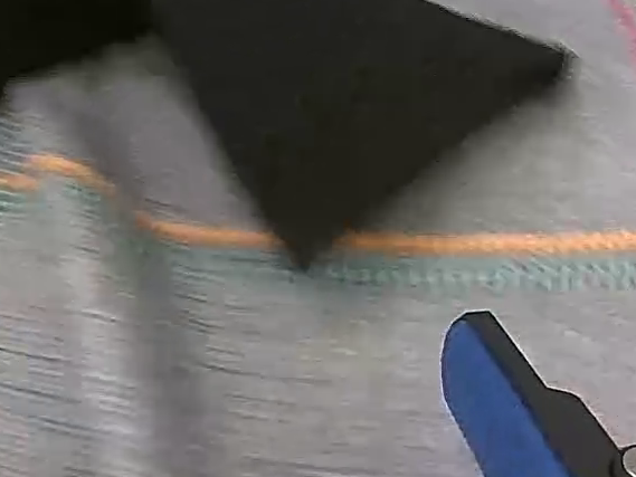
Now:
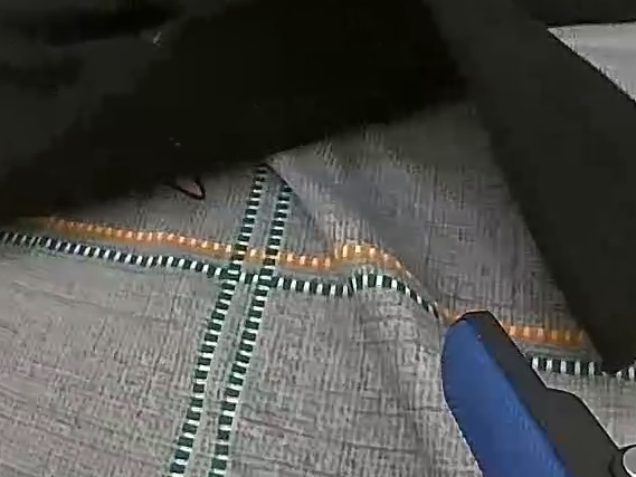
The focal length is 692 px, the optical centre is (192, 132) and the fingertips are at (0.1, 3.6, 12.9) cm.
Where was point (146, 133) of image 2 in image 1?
out of view
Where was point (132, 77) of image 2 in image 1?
out of view
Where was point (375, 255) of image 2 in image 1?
[71, 168]
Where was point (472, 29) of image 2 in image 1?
out of view
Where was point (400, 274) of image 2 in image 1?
[94, 184]
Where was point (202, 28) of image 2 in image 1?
out of view
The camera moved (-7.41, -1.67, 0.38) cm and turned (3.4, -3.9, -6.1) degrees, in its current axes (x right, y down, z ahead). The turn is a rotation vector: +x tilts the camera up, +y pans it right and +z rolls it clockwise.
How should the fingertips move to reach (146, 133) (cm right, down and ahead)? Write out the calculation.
Match in image 1: out of view, so can't triangulate
Depth ≈ 22.3 cm
Right of the camera = (x - centre x) · depth / focal length = (146 - 192) · 22.3 / 692 = -1.5 cm
Down from the camera = (y - centre y) · depth / focal length = (133 - 132) · 22.3 / 692 = 0.0 cm
From the fingertips = (right, down, depth) - fingertips = (-1.5, 0.0, 22.3) - (0.1, 3.6, 12.9) = (-1.6, -3.6, 9.4) cm
Between the fingers? no
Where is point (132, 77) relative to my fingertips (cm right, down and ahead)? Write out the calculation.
Match in image 1: out of view, so can't triangulate
Depth ≈ 21.6 cm
Right of the camera = (x - centre x) · depth / focal length = (132 - 192) · 21.6 / 692 = -1.9 cm
Down from the camera = (y - centre y) · depth / focal length = (77 - 132) · 21.6 / 692 = -1.7 cm
From the fingertips = (right, down, depth) - fingertips = (-1.9, -1.7, 21.6) - (0.1, 3.6, 12.9) = (-2.0, -5.3, 8.7) cm
Between the fingers? no
